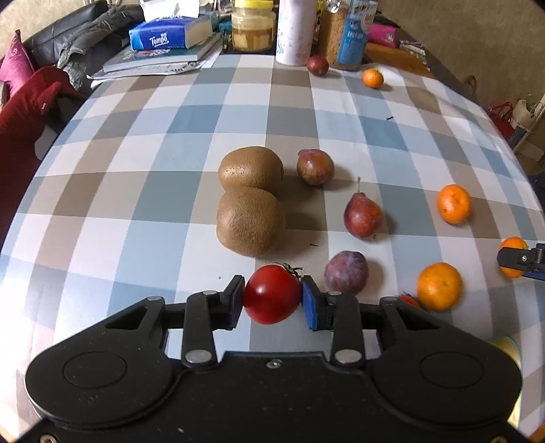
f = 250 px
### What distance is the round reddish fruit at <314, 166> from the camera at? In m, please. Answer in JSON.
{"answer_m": 0.237}

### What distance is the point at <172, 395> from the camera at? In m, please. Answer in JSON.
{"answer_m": 0.045}

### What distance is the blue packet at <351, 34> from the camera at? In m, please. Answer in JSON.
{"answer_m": 0.339}

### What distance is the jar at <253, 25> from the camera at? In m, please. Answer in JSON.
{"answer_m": 0.375}

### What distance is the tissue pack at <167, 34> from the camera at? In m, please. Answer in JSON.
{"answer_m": 0.372}

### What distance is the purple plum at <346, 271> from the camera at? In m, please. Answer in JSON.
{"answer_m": 0.180}

